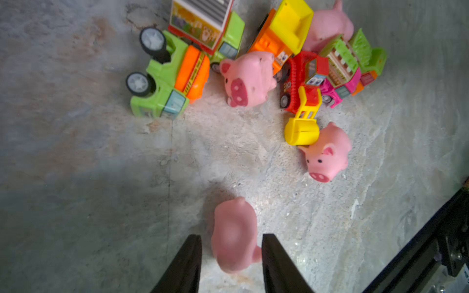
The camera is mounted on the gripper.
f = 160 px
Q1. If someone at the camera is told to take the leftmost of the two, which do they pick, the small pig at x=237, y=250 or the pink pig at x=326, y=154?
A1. The small pig.

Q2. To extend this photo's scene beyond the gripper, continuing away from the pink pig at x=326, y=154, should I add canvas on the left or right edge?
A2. Left.

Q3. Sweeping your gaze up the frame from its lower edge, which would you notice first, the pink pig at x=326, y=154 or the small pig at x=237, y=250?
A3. The small pig.

